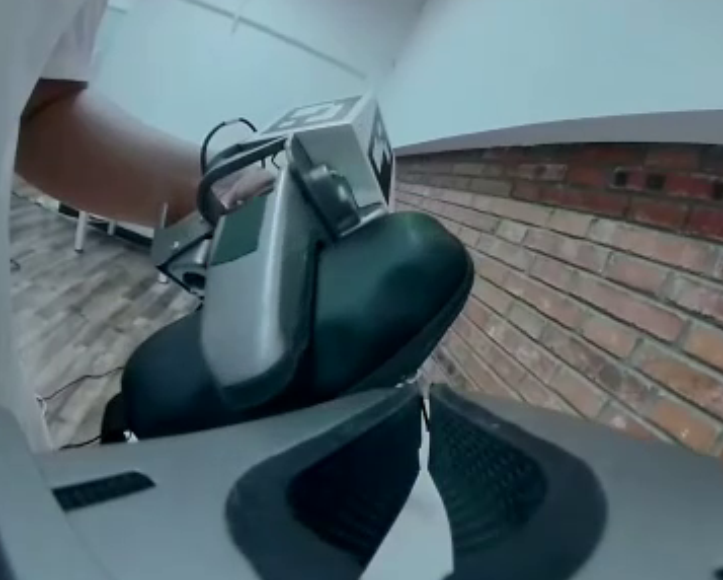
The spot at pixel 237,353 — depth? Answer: 7.7 centimeters.
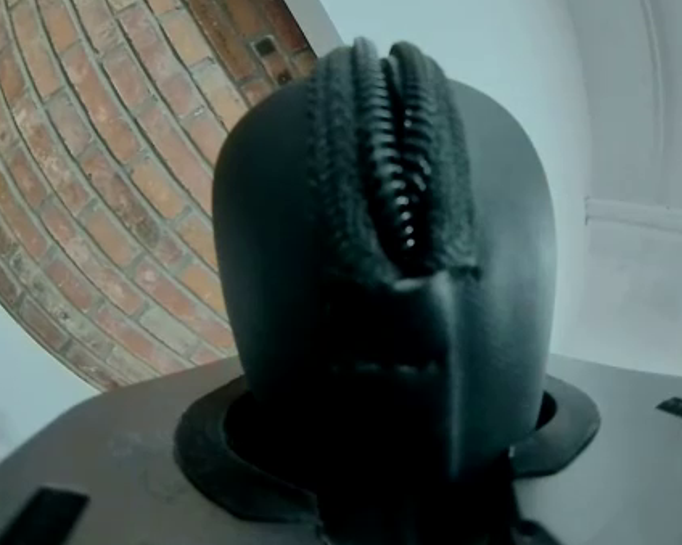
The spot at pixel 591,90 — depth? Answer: 74.0 centimeters.
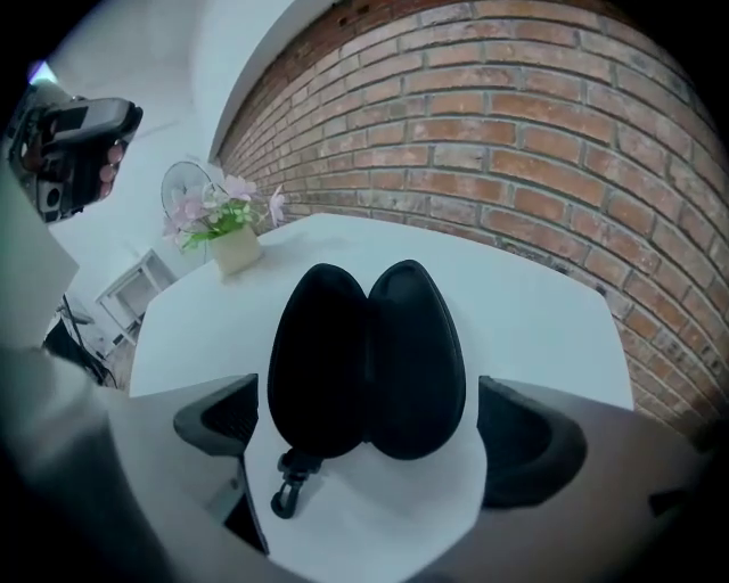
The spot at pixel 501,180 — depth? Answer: 24.4 centimeters.
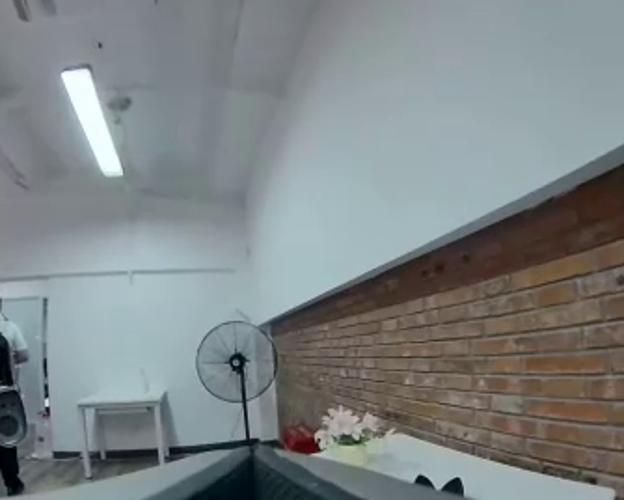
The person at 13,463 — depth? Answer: 108.7 centimeters.
